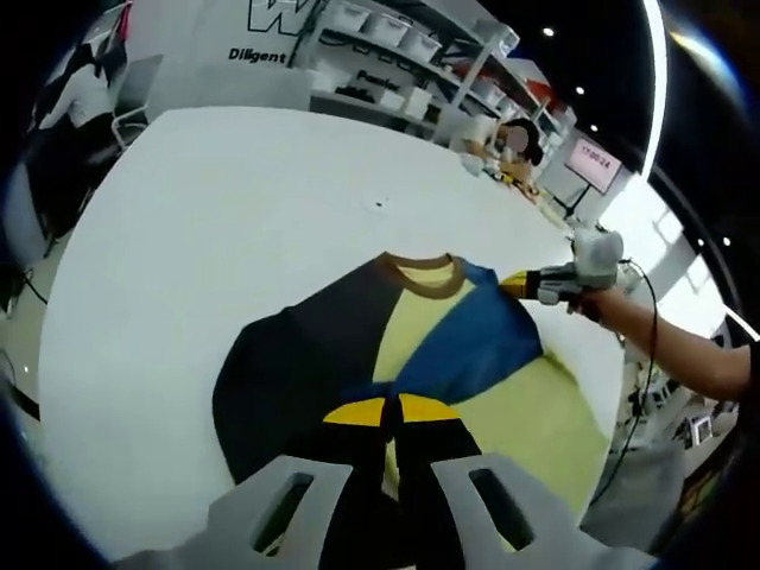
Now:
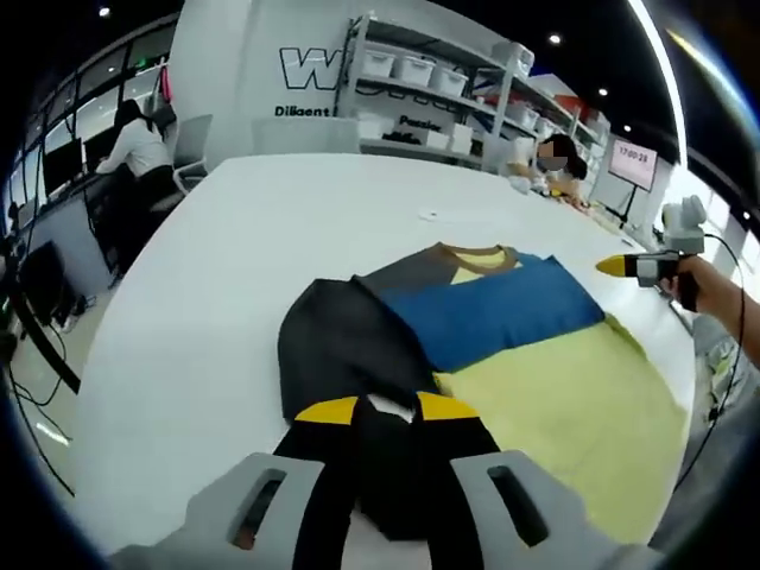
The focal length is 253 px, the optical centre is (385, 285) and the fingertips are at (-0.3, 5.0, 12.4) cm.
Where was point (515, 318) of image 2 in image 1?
[459, 358]
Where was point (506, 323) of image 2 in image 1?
[450, 365]
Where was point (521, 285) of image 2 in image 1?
[468, 314]
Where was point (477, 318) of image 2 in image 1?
[421, 359]
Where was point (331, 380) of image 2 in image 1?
[272, 437]
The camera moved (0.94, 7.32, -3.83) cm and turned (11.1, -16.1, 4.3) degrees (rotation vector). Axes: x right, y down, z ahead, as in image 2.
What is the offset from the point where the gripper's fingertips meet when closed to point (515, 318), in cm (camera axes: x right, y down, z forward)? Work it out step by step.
In image 1: (459, 358)
Lens distortion: small
Corrected for the turn = (459, 358) rotated by (-11.1, 16.1, -4.3) degrees = (566, 421)
Shift in y = 421 - 318 = 103 px
Pixels from centre = 421 - 285 = 136 px
Depth = (focal length × move down - pixels from centre × move ahead) / shift = (253 × 7.32 - 136 × (-3.83)) / 103 = (1851.96 - (-520.88)) / 103 = 2372.84 / 103 = 23.0 cm
Right of the camera ≈ 13.2 cm
Down from the camera ≈ 3.4 cm
From the fingertips = (right, down, depth) - fingertips = (13.2, 3.4, 23.0) - (-0.3, 5.0, 12.4) = (13.5, -1.6, 10.6) cm
Between the fingers? no
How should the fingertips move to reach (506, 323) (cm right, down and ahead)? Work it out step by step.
In image 1: (450, 365)
Lens distortion: small
Corrected for the turn = (450, 365) rotated by (-11.1, 16.1, -4.3) degrees = (555, 430)
Shift in y = 430 - 323 = 107 px
Pixels from centre = 430 - 285 = 145 px
Depth = (focal length × move down - pixels from centre × move ahead) / shift = (253 × 7.32 - 145 × (-3.83)) / 107 = (1851.96 - (-555.35)) / 107 = 2407.31 / 107 = 22.5 cm
Right of the camera ≈ 11.9 cm
Down from the camera ≈ 3.7 cm
From the fingertips = (right, down, depth) - fingertips = (11.9, 3.7, 22.5) - (-0.3, 5.0, 12.4) = (12.2, -1.3, 10.1) cm
Between the fingers? no
